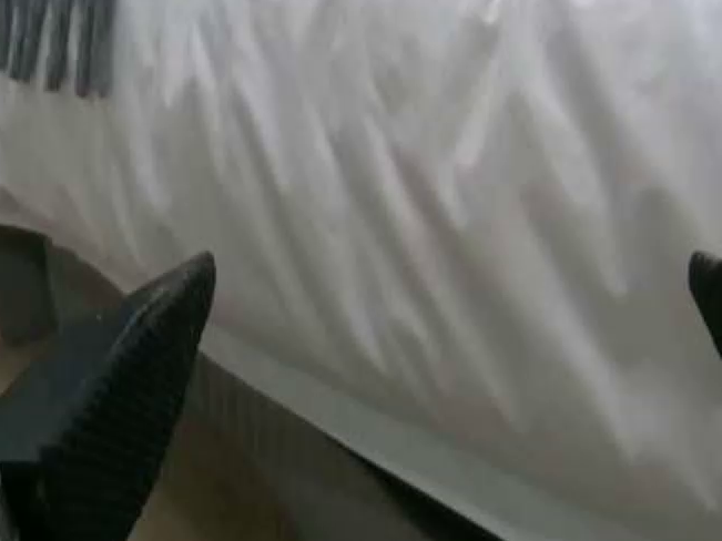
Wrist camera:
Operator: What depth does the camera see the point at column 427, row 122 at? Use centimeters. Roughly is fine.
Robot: Close to 34 centimeters.
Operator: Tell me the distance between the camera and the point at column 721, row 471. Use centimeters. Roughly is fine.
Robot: About 27 centimeters from the camera.
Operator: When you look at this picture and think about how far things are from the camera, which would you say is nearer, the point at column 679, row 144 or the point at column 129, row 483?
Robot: It looks like the point at column 129, row 483 is nearer.
